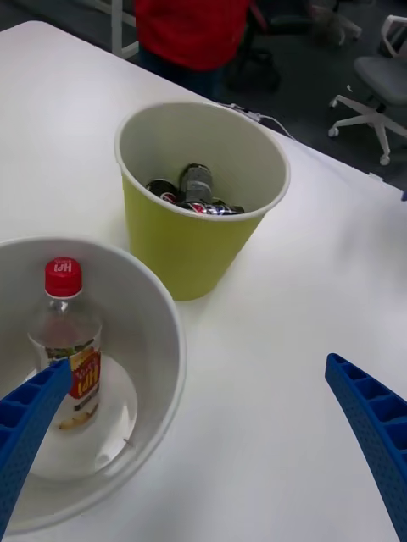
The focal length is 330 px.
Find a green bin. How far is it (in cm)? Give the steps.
Position in the image: (186, 245)
Endpoints: (117, 137), (249, 237)
Span in the image = sqrt((249 - 117)**2 + (237 - 137)**2) = 166 px
True span ~ 18.8 cm
Depth = focal length * true span / span in the image = 330 * 18.8 / 166 = 37.4 cm
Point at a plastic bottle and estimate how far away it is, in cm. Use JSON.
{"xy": [66, 340], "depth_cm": 29.8}
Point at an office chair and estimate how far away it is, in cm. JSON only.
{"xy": [378, 85], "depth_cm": 208.0}
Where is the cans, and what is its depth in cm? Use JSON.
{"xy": [195, 192], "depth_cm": 45.6}
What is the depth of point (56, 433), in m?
0.394
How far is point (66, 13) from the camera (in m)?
2.681
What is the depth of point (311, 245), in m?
0.653
